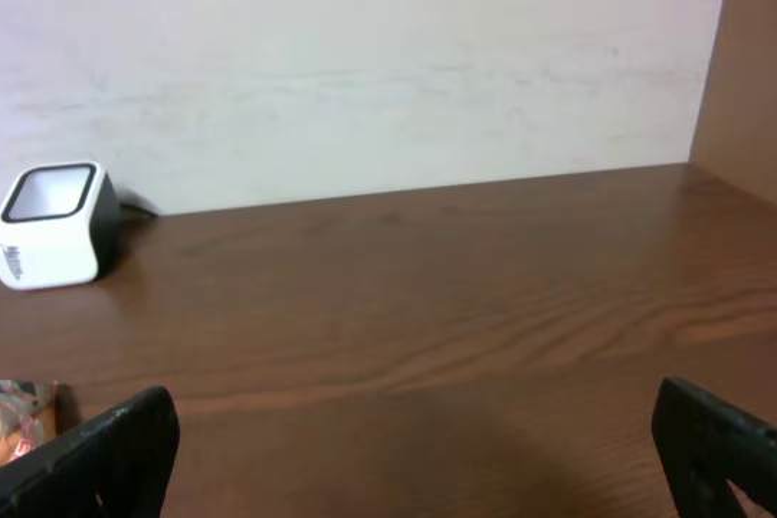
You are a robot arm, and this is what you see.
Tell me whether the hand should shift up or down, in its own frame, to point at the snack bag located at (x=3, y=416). down
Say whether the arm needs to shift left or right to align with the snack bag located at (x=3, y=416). left
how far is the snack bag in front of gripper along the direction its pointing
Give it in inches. 4.7 inches
